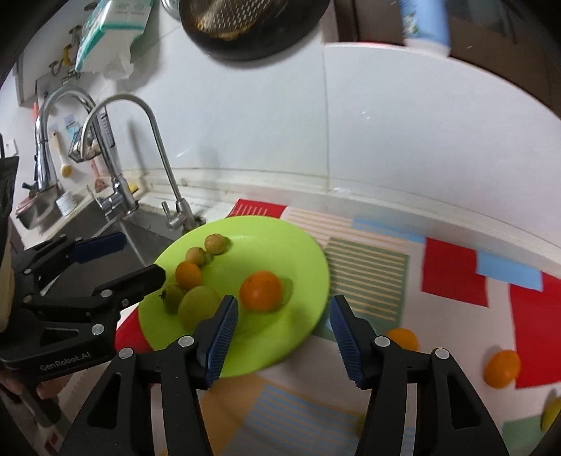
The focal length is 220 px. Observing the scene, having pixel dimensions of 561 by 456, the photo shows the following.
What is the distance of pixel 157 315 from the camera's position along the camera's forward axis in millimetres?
196

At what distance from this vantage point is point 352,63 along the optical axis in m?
0.173

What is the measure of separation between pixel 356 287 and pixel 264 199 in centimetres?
20.5

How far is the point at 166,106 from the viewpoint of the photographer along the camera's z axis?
322 millimetres

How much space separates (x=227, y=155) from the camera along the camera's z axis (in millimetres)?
345

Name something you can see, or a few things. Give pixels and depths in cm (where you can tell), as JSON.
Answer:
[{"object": "smaller orange fruit", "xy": [188, 275], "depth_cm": 21.9}, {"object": "lime-green plate", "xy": [245, 228], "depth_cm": 29.7}, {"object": "yellow-green fruit", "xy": [551, 415]}, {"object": "large green fruit", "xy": [197, 303], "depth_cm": 17.4}]

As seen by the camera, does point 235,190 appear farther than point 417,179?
Yes

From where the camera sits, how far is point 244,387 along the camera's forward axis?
0.495 feet

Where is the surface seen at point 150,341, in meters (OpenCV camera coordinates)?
(-0.131, 0.098, 0.167)

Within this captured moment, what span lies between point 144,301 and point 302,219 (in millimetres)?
235

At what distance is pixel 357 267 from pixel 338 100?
202mm

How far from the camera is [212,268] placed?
259mm

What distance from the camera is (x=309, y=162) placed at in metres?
0.290

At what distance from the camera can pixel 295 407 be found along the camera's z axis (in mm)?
136

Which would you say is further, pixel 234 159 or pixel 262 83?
pixel 234 159

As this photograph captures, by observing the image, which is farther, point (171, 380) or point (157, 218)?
point (157, 218)

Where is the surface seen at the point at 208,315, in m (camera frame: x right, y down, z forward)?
(-0.066, 0.064, 0.173)

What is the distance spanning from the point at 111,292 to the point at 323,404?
17.0 centimetres
